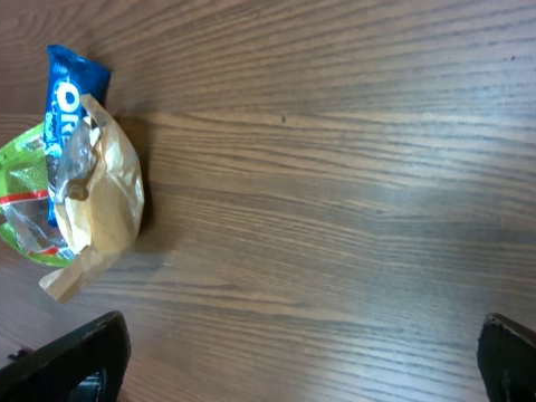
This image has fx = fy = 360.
Should the gripper head left in the camera's view if it wants to get sideways closer to the tan packet at column 99, row 211?
Yes.

Would the left-right distance between the tan packet at column 99, row 211 and the green packet at column 3, row 185 start shrinking if the tan packet at column 99, row 211 rolled toward the right of the picture?
No.

With a gradient filter shading the upper part of the frame, which of the blue packet at column 79, row 76 or the tan packet at column 99, row 211 receives heavier shading?
The blue packet.

Suppose someone pokes the blue packet at column 79, row 76 so it slides right in the picture; does it go away from the centre or toward the centre of the frame?
Toward the centre.

